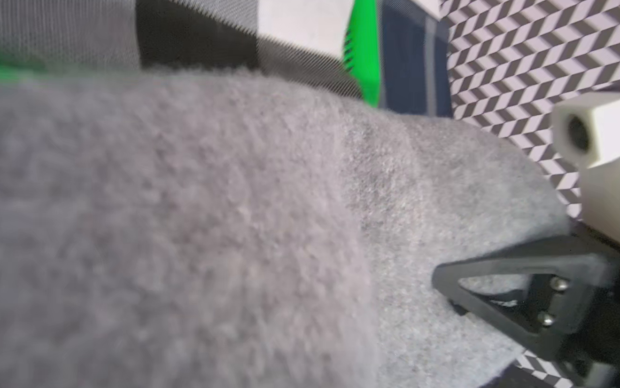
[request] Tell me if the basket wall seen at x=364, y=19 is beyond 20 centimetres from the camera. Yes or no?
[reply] yes
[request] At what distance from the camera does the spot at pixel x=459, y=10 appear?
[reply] 66 centimetres
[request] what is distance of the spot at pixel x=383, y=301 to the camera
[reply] 17 centimetres
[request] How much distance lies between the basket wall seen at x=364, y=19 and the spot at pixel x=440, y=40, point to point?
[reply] 38 centimetres
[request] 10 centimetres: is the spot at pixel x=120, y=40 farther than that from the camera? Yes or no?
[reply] yes
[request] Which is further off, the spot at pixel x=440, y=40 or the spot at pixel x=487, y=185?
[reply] the spot at pixel x=440, y=40
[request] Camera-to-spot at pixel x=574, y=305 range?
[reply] 19 centimetres
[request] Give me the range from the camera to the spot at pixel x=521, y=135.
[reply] 64 centimetres
